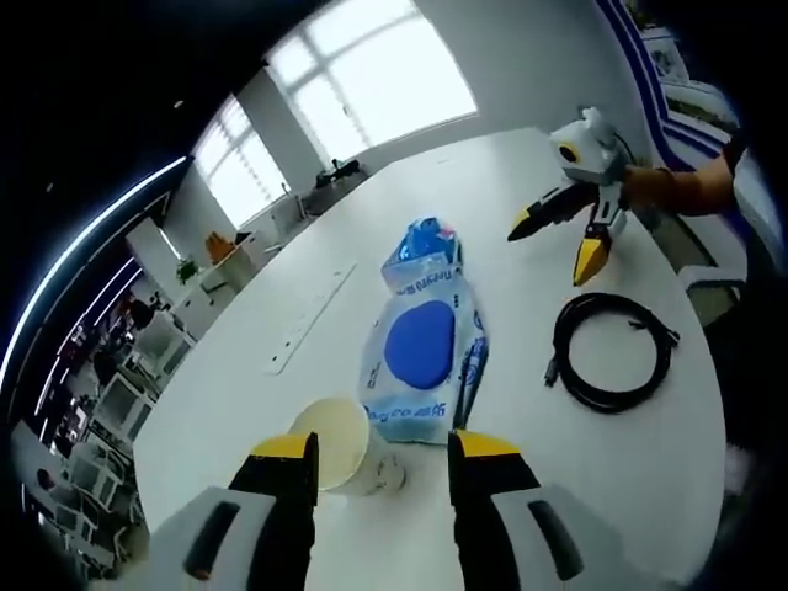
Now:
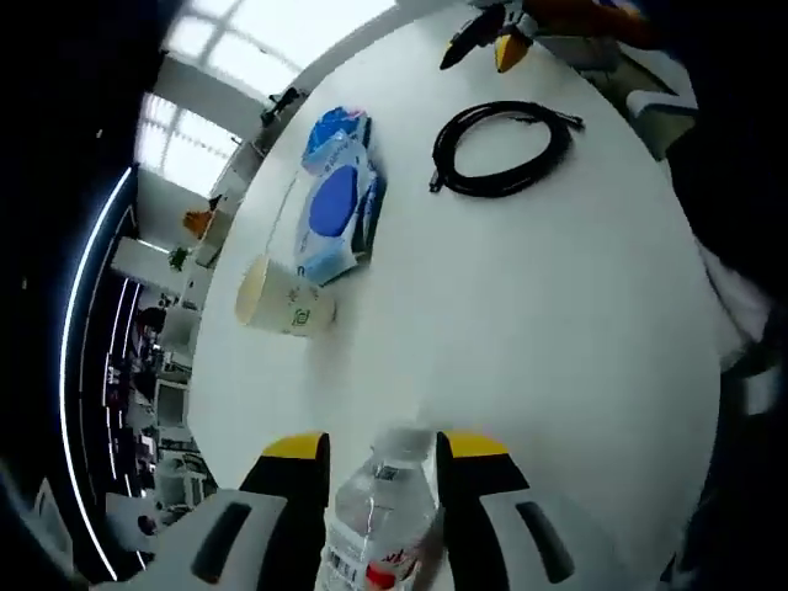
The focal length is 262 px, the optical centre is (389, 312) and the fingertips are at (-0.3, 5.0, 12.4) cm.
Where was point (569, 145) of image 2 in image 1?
[666, 367]
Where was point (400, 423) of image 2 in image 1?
out of view
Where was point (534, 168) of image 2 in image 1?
[645, 393]
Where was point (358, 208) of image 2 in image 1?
[461, 372]
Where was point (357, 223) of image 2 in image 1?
[460, 393]
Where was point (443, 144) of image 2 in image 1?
[562, 331]
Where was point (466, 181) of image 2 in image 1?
[585, 388]
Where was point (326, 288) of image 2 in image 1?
[394, 446]
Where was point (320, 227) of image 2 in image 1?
[401, 368]
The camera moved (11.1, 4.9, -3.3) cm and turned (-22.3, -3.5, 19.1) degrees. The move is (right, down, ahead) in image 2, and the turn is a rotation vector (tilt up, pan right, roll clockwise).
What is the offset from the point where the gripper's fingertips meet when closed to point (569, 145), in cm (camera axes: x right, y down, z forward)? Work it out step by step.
Same point in image 1: (666, 367)
Lens distortion: too large to triangulate
Depth ≈ 14.3 cm
Right of the camera ≈ 14.8 cm
Down from the camera ≈ -13.7 cm
From the fingertips = (right, down, depth) − fingertips = (14.8, -13.7, 14.3) − (-0.3, 5.0, 12.4) = (15.1, -18.7, 1.9) cm
Between the fingers? no
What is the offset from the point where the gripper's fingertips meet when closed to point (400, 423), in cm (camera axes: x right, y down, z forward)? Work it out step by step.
Same point in image 1: out of view, so can't triangulate
Depth ≈ 17.8 cm
Right of the camera ≈ 0.8 cm
Down from the camera ≈ 8.0 cm
From the fingertips = (right, down, depth) − fingertips = (0.8, 8.0, 17.8) − (-0.3, 5.0, 12.4) = (1.1, 3.0, 5.4) cm
Between the fingers? no
